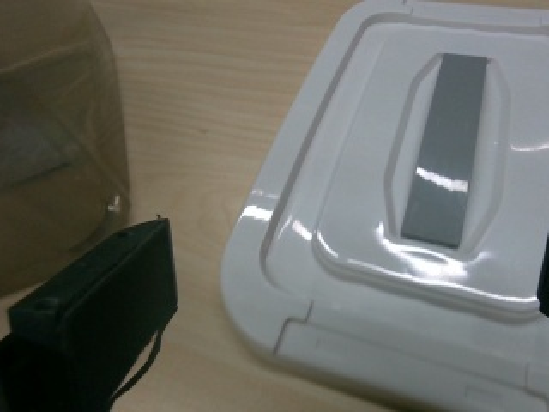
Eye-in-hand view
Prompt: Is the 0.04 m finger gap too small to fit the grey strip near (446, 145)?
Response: no

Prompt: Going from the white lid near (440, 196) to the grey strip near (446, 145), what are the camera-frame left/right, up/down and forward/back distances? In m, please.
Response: 0.009 m right, 0.026 m up and 0.017 m forward

